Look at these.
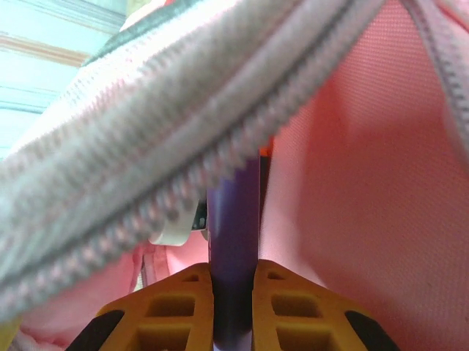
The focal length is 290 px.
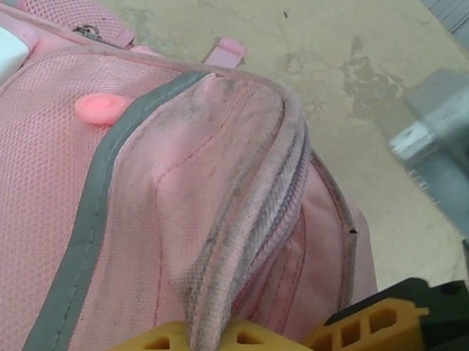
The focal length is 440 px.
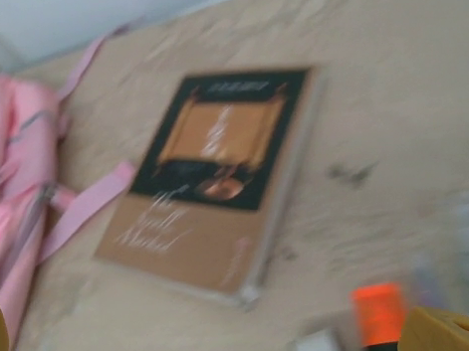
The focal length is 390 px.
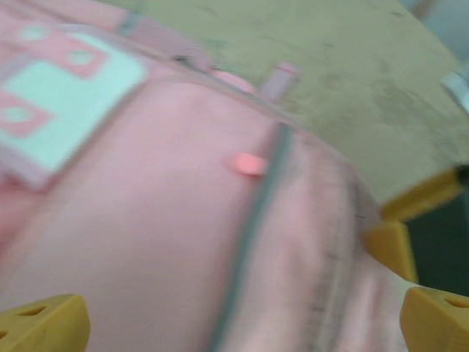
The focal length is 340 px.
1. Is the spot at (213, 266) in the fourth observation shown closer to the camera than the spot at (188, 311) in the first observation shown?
Nope
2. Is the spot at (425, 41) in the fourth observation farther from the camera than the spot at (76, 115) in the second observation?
Yep
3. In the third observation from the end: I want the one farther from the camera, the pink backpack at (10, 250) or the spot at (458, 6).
The spot at (458, 6)
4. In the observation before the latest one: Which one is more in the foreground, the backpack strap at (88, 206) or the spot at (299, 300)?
The spot at (299, 300)
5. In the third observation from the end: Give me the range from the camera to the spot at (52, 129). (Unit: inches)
8.0 in
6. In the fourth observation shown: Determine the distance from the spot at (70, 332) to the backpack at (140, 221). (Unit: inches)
3.4 in
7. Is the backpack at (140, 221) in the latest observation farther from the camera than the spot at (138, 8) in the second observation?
Nope
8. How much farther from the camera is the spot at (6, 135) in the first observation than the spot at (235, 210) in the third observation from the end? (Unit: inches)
15.6 in
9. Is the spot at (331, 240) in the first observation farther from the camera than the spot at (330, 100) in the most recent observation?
Nope
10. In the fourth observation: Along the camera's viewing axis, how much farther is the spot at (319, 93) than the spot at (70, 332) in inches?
13.1 in
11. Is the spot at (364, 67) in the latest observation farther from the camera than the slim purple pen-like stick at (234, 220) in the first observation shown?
Yep
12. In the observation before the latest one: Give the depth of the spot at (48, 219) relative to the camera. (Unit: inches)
15.0 in
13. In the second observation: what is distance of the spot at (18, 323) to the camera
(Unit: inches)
6.3 in
